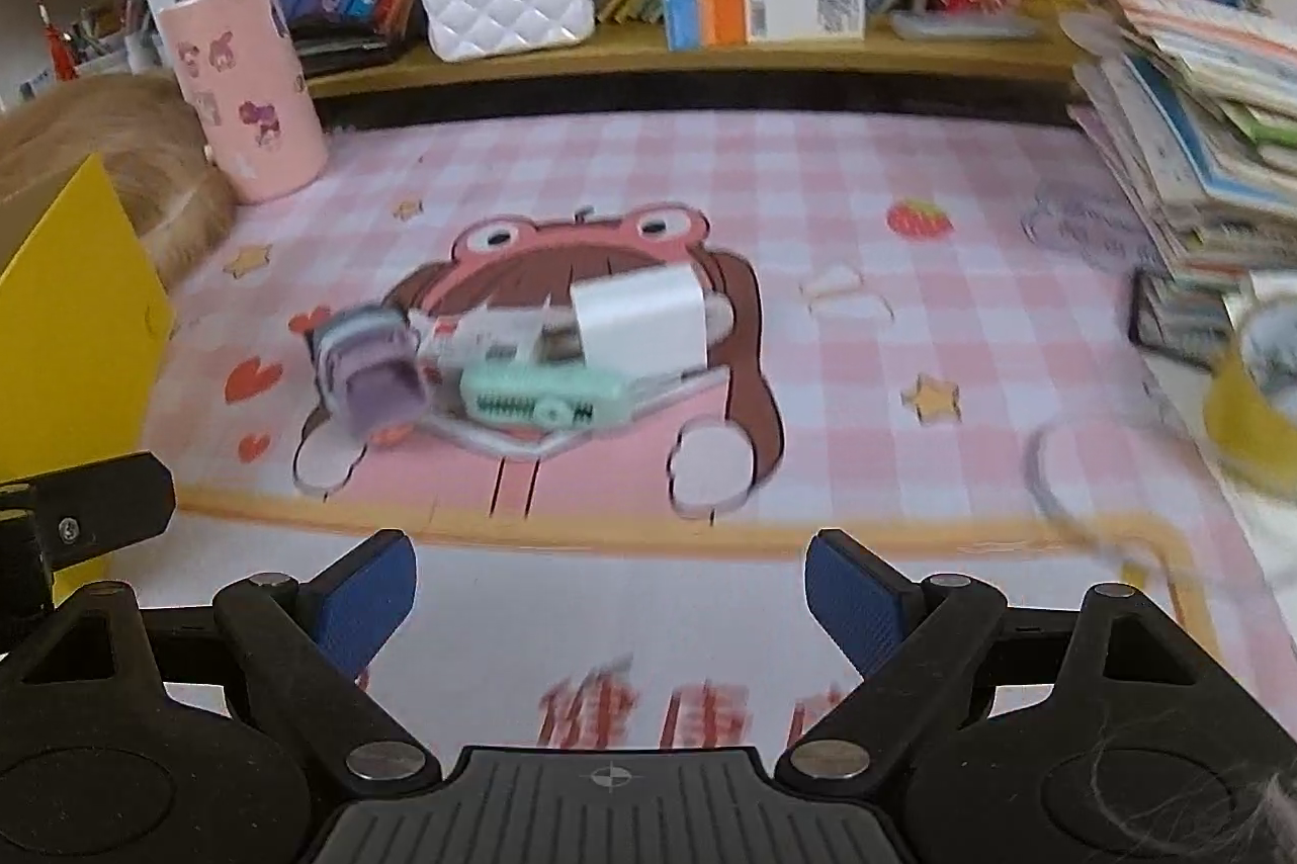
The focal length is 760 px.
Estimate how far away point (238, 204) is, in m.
0.495
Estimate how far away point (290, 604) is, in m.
0.089
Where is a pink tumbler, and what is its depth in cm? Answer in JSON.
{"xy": [237, 65], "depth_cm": 42.7}
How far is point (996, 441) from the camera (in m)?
0.263
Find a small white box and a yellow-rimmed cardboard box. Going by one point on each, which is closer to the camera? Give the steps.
Small white box: at (641, 325), depth ~ 28.7 cm
Yellow-rimmed cardboard box: at (34, 325), depth ~ 25.1 cm
Comparison: 25.1 < 28.7
Answer: yellow-rimmed cardboard box
